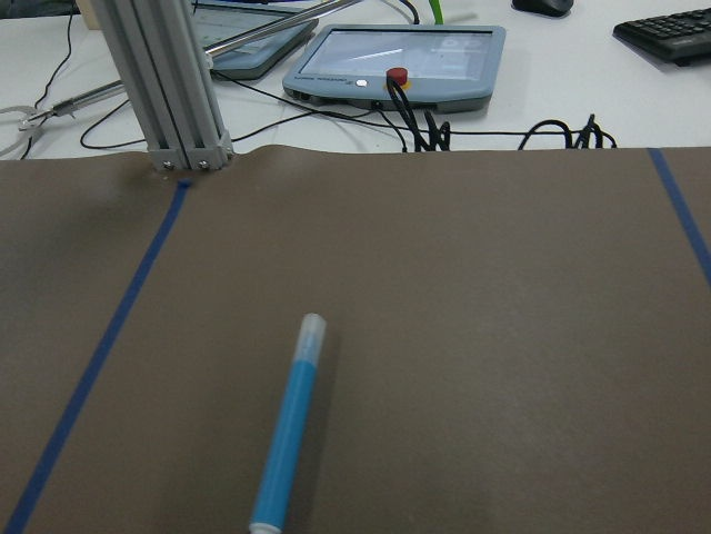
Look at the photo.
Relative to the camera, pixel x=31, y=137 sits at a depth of 29.0 inches.
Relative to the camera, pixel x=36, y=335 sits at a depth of 13.8 inches.
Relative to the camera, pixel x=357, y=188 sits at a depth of 17.1 inches.
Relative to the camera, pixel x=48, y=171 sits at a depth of 19.3 inches.
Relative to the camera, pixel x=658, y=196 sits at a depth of 15.7 inches.
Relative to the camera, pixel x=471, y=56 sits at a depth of 29.2 inches.
